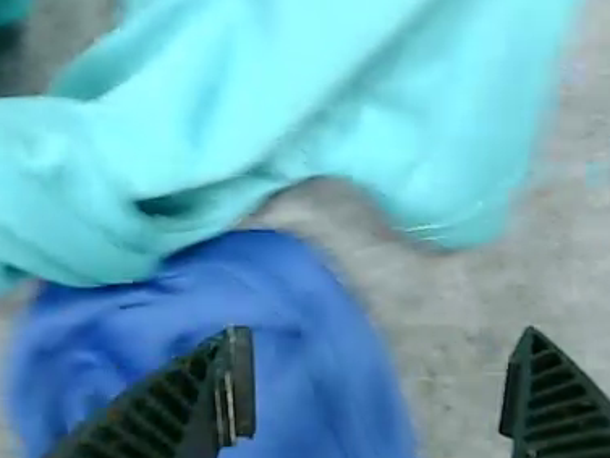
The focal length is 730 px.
depth of the spot at (525, 256)
Use inches. Just the number. -> 8.3
Could you estimate how far the spot at (356, 201) is from the camera (inches)? Just the number. -> 7.8
what is distance of the spot at (463, 127) to the camera
Use inches. Just the number. -> 7.4
Tell me the distance between the camera and the spot at (580, 72). Use inches. Just the number. -> 8.1
Report the depth value at the spot at (21, 63). Use inches. Just the number. -> 7.5
Depth of the spot at (594, 300) from the viewer (inches)? Just the number. -> 8.6
